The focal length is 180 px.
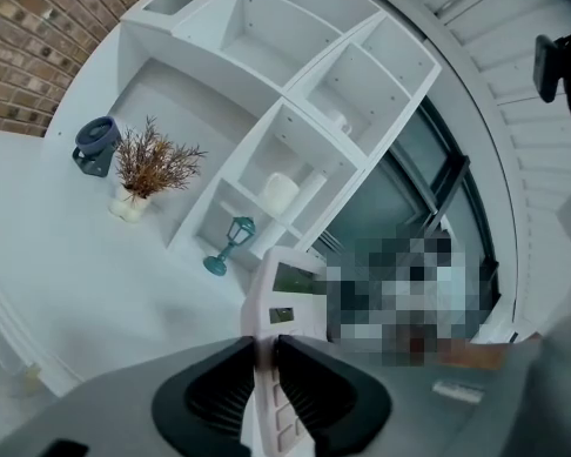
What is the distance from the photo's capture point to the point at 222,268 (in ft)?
1.598

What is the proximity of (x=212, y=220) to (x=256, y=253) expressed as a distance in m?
0.224

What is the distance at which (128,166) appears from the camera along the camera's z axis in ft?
1.079

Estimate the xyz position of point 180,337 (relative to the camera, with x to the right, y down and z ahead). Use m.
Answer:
(-0.168, 0.176, 0.222)

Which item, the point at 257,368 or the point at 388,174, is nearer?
the point at 257,368

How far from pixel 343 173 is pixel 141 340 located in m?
0.601

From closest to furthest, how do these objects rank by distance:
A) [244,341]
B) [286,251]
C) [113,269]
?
[244,341] < [286,251] < [113,269]

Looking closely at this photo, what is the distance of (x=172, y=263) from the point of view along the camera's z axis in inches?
14.73

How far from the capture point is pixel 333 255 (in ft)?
3.887

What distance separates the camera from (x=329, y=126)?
1.429ft

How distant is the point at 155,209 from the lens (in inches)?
21.86

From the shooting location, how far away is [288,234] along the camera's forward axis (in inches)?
23.08

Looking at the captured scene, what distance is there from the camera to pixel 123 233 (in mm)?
322

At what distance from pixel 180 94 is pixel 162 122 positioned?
5.84 inches

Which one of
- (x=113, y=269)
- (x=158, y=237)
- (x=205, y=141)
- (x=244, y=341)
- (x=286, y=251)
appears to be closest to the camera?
(x=244, y=341)

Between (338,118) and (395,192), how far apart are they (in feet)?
3.590

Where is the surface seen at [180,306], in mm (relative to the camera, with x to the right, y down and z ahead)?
(-201, 148, 283)

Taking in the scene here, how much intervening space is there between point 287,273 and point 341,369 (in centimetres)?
7.3

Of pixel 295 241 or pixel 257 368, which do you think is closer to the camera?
pixel 257 368

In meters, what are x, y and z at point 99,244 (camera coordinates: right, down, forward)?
(-0.362, 0.020, 0.236)

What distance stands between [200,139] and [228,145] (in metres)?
0.124

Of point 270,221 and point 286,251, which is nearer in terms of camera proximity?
point 286,251

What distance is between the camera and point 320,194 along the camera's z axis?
622mm
